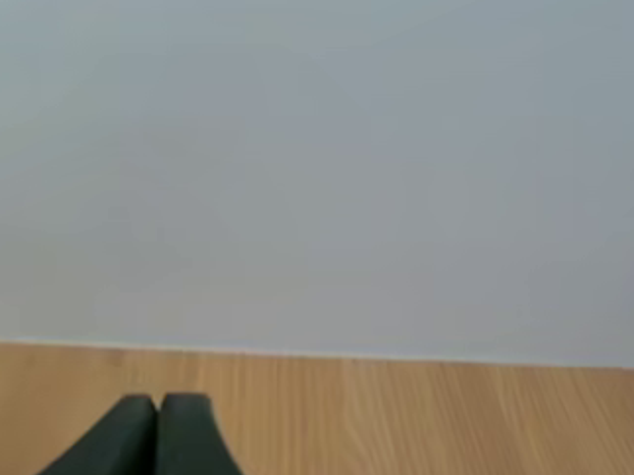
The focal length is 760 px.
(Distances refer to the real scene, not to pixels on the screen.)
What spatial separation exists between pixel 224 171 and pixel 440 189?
113 millimetres

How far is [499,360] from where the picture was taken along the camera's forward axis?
447mm

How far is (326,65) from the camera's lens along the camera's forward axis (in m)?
0.374

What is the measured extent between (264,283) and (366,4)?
6.27 inches

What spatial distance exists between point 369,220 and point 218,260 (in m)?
0.085

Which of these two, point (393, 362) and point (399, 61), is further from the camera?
point (393, 362)

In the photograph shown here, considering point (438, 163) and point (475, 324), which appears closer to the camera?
point (438, 163)

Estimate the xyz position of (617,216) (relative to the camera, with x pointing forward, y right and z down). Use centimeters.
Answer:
(41.2, 15.6, -1.1)

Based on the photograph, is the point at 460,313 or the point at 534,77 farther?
the point at 460,313

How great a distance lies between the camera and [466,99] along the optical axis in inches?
15.08

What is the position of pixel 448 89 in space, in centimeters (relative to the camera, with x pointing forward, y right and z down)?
(38.1, 6.4, -7.3)

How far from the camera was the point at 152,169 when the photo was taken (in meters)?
0.396

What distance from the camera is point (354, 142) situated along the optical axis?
1.284ft

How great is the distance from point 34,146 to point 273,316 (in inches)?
6.37

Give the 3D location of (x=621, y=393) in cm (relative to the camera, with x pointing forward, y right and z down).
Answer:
(42.8, 16.4, 8.4)

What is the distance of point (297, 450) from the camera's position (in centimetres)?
37.1

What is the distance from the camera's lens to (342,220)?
0.410 m

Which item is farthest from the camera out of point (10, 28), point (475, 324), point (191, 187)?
point (475, 324)

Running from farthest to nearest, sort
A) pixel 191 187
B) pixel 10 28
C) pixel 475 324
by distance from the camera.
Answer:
pixel 475 324 > pixel 191 187 > pixel 10 28

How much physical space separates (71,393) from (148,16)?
201mm

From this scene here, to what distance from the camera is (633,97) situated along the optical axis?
1.261 feet

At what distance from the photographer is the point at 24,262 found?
0.418 m

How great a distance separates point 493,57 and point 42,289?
0.274 metres
